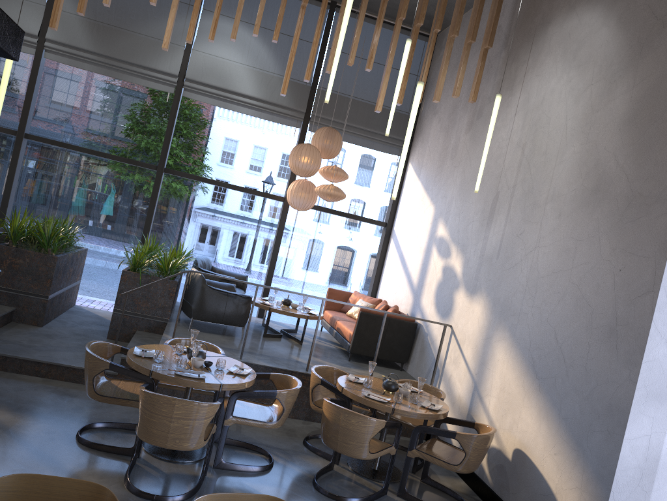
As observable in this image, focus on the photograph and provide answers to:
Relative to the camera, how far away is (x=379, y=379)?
19.7 feet

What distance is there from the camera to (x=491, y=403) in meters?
5.67

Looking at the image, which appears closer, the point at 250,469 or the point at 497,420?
the point at 250,469

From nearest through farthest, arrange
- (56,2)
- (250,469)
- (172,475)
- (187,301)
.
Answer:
1. (172,475)
2. (250,469)
3. (56,2)
4. (187,301)

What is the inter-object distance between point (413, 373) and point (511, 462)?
2586 millimetres

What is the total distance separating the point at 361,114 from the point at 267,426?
622cm

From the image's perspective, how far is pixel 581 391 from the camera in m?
4.46

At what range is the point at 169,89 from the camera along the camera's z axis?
358 inches

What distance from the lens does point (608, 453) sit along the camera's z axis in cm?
407

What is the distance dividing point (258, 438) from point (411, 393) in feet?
5.14

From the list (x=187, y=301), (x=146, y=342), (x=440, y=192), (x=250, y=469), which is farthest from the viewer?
(x=440, y=192)

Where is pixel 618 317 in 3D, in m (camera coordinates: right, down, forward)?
(2.10, 0.49, 4.26)

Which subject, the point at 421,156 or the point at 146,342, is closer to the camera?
the point at 146,342

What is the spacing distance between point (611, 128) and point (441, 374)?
11.1 ft

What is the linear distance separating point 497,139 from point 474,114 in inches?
38.1

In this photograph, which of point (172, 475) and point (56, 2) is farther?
point (56, 2)

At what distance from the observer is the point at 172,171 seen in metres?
9.19

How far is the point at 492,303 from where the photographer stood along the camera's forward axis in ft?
20.0

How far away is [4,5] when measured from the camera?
850cm

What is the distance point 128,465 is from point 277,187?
22.6 meters

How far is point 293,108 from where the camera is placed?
9418 millimetres

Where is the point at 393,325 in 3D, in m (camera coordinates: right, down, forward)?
(0.79, 1.00, 7.70)

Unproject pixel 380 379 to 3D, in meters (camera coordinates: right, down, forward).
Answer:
(0.49, 1.34, 6.04)
